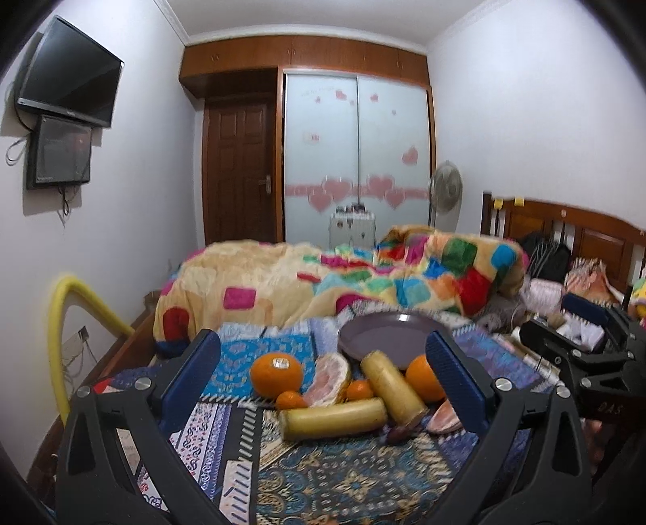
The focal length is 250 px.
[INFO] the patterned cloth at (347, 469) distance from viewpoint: 17 cm
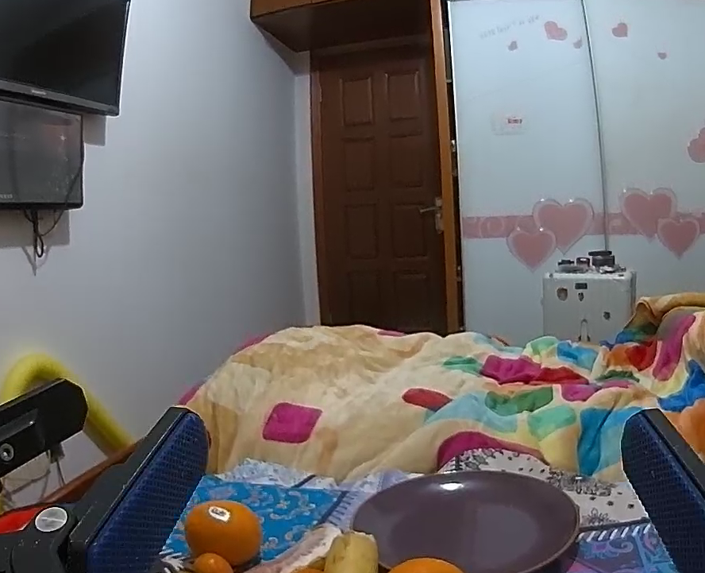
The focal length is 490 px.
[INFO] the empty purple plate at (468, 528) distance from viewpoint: 39 cm
